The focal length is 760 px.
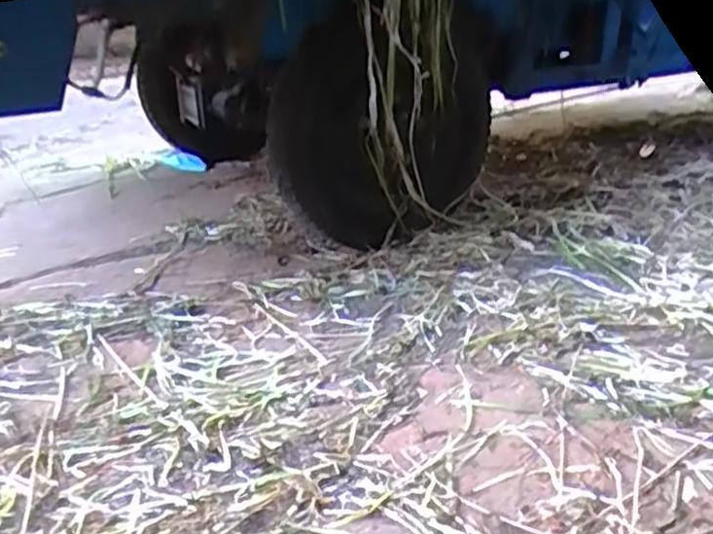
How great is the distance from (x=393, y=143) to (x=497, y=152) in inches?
39.85

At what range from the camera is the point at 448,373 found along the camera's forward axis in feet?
3.829

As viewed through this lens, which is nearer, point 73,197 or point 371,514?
point 371,514

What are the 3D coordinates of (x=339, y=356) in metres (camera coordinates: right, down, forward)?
(-0.027, 0.147, 1.240)

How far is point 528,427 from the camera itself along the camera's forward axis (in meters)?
1.028

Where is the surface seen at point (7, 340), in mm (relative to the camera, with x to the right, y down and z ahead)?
(-637, 135, 1377)

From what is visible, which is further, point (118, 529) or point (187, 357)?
point (187, 357)

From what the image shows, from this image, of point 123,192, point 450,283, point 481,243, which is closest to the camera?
point 450,283

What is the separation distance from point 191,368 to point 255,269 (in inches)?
16.12

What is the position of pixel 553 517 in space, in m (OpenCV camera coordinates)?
(0.223, 0.284, 0.847)

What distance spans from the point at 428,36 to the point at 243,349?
0.665 m

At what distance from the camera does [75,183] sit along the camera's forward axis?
2.326m

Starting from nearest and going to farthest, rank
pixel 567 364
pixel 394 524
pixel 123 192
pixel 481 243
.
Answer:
pixel 394 524 < pixel 567 364 < pixel 481 243 < pixel 123 192

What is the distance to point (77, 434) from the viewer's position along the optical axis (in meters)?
1.058

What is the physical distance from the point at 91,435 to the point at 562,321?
2.502 feet

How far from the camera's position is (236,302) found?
1453 mm

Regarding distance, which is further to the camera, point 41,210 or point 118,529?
point 41,210

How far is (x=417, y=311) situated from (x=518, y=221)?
20.31 inches

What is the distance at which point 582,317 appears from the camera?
1.284 metres

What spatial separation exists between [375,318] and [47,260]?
0.868 m

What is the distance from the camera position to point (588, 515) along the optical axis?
848mm

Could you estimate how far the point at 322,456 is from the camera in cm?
98.3

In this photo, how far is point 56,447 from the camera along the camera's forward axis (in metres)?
1.025
